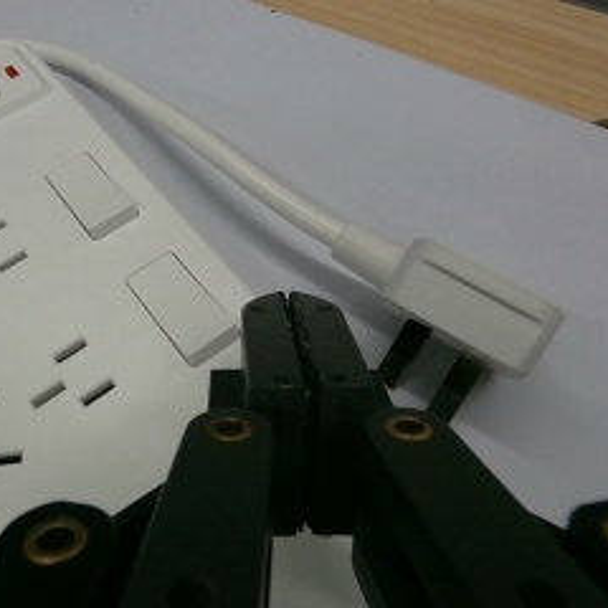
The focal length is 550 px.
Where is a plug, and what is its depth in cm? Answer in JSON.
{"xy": [485, 312], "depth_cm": 11.5}
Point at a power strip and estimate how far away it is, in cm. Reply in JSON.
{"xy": [34, 297], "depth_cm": 13.2}
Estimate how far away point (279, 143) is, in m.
0.188
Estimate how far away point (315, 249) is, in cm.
16.5
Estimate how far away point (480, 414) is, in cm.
13.8
